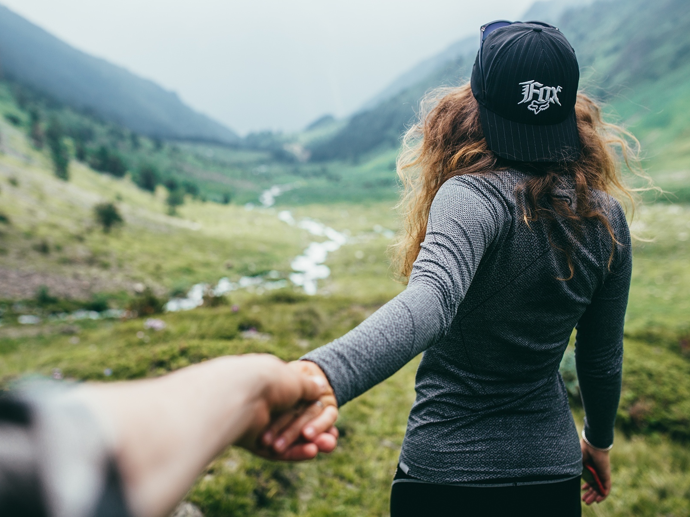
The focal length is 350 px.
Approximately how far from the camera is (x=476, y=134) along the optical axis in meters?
1.78

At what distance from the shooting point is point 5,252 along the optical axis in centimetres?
2167

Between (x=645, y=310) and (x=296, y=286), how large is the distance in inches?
837

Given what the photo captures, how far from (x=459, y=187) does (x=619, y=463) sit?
549 cm

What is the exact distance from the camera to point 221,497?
3.65m

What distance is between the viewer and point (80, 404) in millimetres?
667

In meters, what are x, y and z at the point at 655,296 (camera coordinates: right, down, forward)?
(15.63, 1.90, 18.01)

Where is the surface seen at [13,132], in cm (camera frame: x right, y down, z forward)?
(-5130, -1949, 5320)

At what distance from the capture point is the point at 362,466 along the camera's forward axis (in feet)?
16.2

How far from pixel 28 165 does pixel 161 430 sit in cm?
5534

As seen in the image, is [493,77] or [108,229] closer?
[493,77]

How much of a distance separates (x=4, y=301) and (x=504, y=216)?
24.3 m

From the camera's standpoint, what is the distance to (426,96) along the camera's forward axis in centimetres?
237

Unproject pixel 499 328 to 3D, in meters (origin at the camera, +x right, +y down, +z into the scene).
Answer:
(0.70, 0.32, 1.61)

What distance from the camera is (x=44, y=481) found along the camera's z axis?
0.56 metres

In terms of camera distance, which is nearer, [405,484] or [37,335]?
[405,484]

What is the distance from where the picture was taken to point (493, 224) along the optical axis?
150 centimetres

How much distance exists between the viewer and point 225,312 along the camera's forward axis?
1042 centimetres

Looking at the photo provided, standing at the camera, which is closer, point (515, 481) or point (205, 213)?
point (515, 481)

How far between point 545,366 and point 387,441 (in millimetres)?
4581

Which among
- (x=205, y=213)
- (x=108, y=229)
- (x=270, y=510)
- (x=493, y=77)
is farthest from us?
(x=205, y=213)

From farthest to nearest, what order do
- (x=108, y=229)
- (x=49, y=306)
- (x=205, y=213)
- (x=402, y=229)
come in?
(x=205, y=213), (x=108, y=229), (x=49, y=306), (x=402, y=229)

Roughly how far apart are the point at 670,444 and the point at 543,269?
19.5 ft
